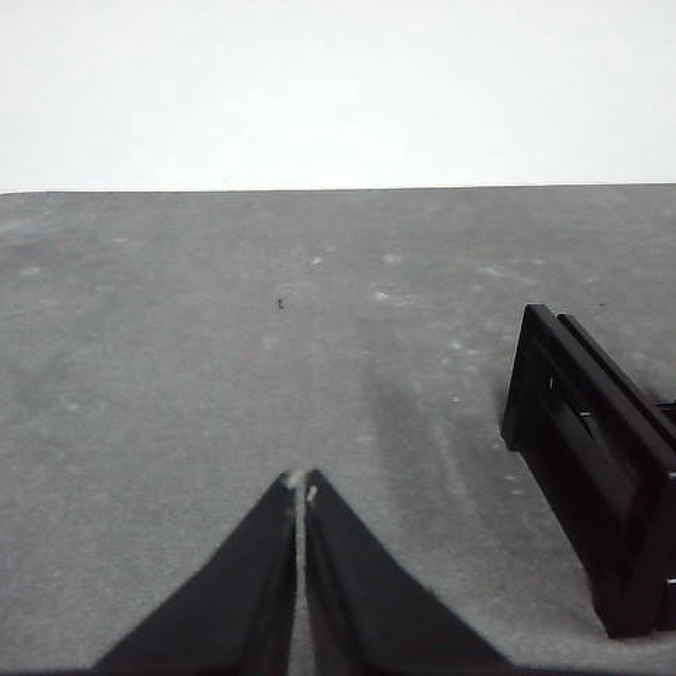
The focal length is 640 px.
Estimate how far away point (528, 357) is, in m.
0.30
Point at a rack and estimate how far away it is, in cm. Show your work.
Position in the image: (628, 472)
Edge pixels: (620, 368), (620, 638)
Apparent size = 638 - 368 = 270 px
Real size ~ 10.0 cm
Depth = focal length * real size / apparent size = 640 * 10.0 / 270 = 23.7 cm
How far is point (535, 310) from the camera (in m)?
0.29
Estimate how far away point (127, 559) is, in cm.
27.1
